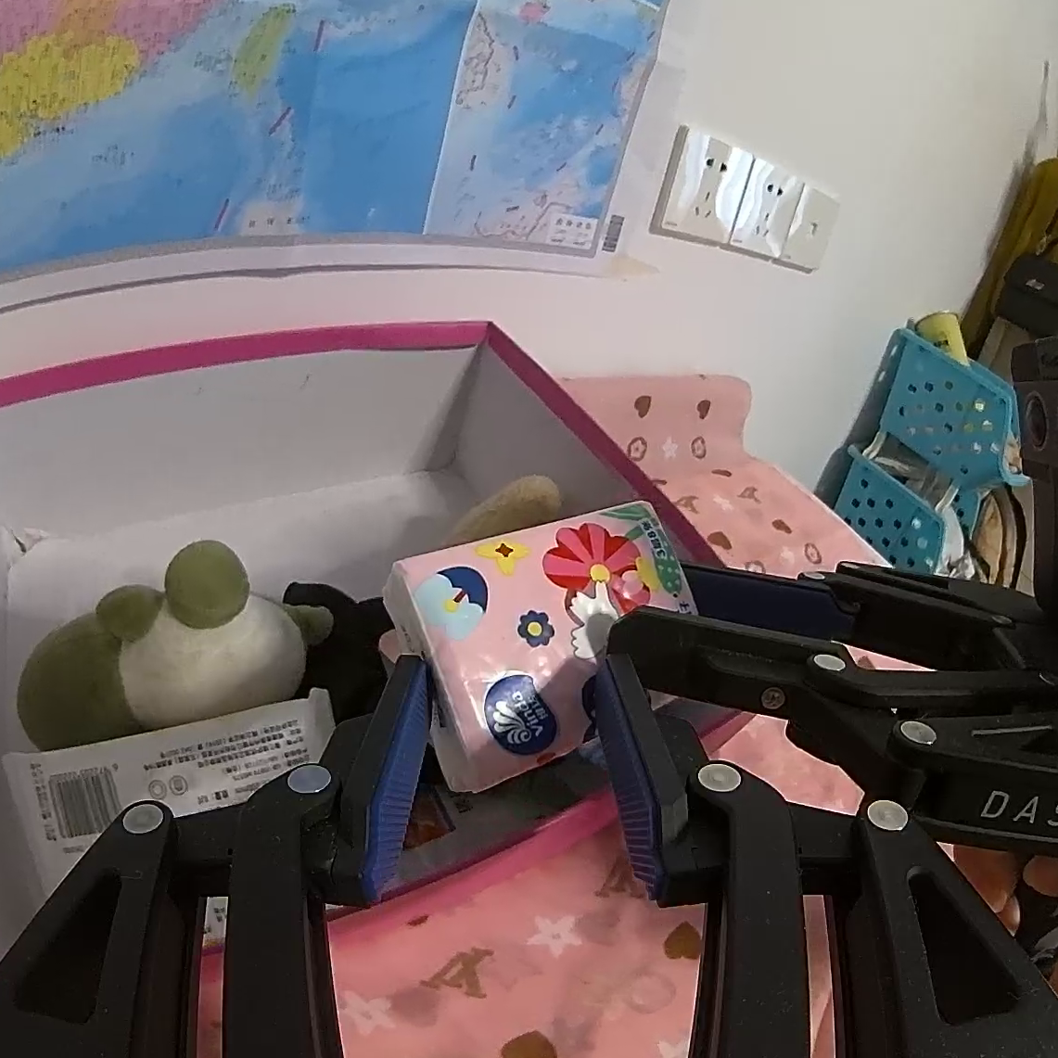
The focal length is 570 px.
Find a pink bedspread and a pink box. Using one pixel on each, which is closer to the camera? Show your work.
Pink bedspread: at (552, 970), depth ~ 16.2 cm
Pink box: at (511, 618), depth ~ 12.0 cm
Compare the depths: 12.0 < 16.2
Closer: pink box
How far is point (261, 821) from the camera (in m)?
0.065
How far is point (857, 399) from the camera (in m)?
0.733
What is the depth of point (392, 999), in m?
0.142
